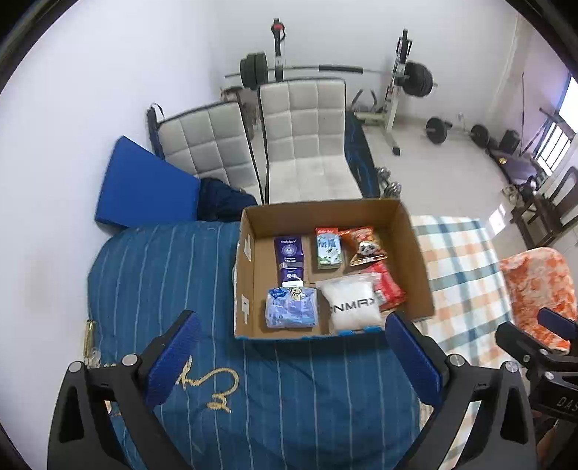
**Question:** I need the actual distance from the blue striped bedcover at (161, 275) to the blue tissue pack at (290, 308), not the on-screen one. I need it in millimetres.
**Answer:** 317 millimetres

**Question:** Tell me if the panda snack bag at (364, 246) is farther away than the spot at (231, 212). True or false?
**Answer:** false

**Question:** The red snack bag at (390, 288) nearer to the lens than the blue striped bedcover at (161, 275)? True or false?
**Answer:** true

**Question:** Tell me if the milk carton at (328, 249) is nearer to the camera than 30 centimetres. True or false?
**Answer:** false

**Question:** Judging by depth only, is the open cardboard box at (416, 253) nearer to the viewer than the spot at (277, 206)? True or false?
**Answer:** true

